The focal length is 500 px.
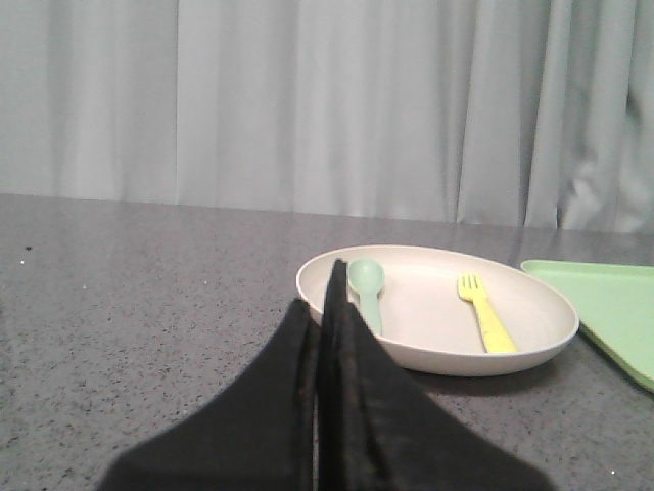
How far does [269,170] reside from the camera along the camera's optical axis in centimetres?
76.9

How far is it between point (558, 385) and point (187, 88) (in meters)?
0.613

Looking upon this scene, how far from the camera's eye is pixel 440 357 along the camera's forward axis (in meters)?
0.316

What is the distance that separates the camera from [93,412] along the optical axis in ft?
0.924

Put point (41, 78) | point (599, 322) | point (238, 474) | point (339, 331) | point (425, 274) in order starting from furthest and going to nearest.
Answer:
1. point (41, 78)
2. point (425, 274)
3. point (599, 322)
4. point (339, 331)
5. point (238, 474)

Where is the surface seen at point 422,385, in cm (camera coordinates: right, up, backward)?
(6.3, -10.8, -33.4)

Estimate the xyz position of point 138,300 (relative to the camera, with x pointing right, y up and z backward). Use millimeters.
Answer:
(-162, -66, -430)

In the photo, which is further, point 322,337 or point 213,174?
point 213,174

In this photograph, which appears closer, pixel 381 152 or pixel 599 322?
pixel 599 322

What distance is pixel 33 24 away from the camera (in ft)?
2.325

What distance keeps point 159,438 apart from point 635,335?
1.539 feet

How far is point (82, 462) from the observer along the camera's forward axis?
244 mm

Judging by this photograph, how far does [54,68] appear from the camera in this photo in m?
0.723

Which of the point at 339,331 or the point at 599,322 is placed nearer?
the point at 339,331

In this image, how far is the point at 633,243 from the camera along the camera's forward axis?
74.2 centimetres

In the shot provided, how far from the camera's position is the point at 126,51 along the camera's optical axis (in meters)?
0.720

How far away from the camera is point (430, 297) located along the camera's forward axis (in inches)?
18.47

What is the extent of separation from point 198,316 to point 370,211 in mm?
430

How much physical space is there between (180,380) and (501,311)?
28.1 cm

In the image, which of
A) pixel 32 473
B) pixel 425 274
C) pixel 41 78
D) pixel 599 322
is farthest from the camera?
pixel 41 78

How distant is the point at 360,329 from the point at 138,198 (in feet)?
2.422

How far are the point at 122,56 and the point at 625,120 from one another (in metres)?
0.755

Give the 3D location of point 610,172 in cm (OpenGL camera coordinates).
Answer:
(43.8, 7.8, -78.3)
